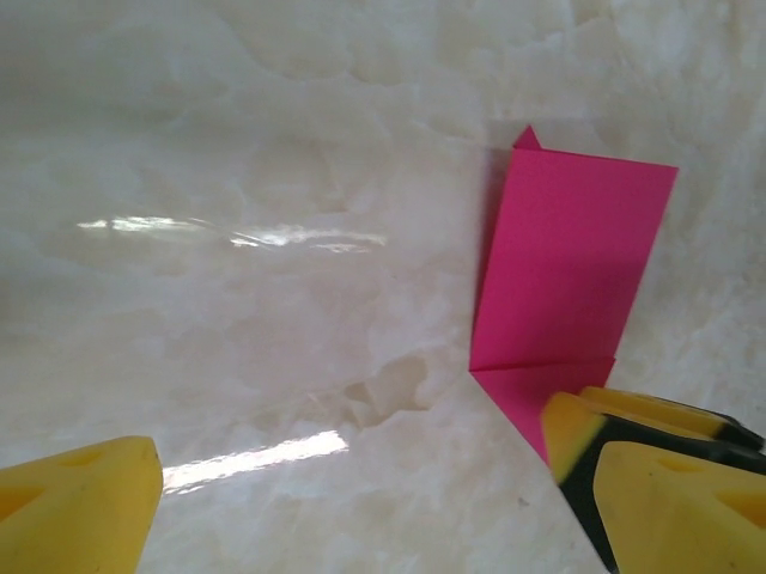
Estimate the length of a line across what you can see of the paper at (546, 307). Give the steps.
True size ≈ 12.2 cm
Endpoints: (509, 417), (597, 157)
Size in the image = sqrt((597 - 509)^2 + (417 - 157)^2) = 274 px
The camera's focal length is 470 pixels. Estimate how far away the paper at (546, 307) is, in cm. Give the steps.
Depth = focal length * true size / size in the image = 470 * 12.2 / 274 = 20.9 cm
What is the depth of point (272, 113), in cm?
14.1
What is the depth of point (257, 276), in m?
0.148
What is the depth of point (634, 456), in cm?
8.2
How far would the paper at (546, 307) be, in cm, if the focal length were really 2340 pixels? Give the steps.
Depth = focal length * true size / size in the image = 2340 * 12.2 / 274 = 104.2 cm
